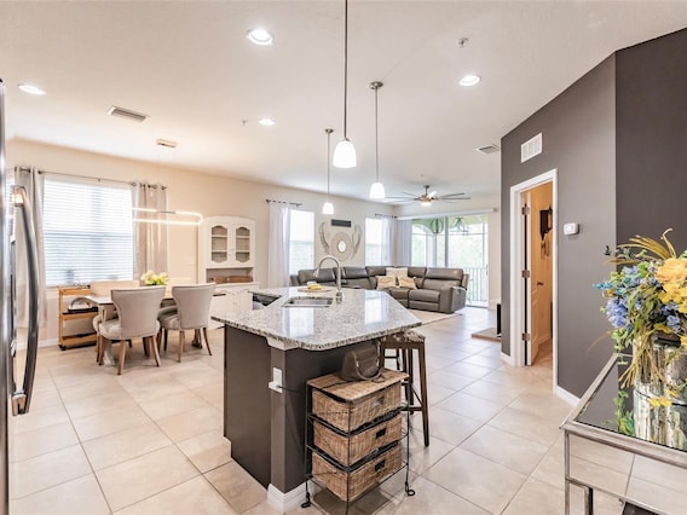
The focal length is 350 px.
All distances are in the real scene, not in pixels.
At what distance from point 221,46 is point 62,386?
347 cm

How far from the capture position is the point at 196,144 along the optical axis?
15.3 feet

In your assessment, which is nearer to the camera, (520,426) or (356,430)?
(356,430)

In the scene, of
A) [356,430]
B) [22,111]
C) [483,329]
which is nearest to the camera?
[356,430]

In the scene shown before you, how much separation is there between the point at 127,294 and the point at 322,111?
2.77m

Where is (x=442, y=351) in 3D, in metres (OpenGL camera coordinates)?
(1.32, -1.26, -4.72)

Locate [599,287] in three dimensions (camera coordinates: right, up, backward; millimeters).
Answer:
(868, -101, -1191)

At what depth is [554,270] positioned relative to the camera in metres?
3.31

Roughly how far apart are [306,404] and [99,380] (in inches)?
117

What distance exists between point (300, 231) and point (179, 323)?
409 centimetres

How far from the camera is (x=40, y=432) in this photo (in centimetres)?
260

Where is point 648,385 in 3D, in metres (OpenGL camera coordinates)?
(0.95, -0.40, -1.09)

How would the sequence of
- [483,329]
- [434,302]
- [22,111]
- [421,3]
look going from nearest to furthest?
1. [421,3]
2. [22,111]
3. [483,329]
4. [434,302]

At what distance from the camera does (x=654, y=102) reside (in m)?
2.45

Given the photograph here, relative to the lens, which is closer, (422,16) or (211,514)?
(211,514)

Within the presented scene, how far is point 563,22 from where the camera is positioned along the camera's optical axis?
7.18 ft

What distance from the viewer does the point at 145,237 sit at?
18.1ft

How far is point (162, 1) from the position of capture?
202cm

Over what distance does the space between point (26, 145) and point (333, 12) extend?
15.5ft

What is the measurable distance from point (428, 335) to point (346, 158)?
390 centimetres

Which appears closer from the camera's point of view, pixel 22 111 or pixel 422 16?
pixel 422 16

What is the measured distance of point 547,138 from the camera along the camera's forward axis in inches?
133

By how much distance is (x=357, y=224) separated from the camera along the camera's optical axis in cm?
934
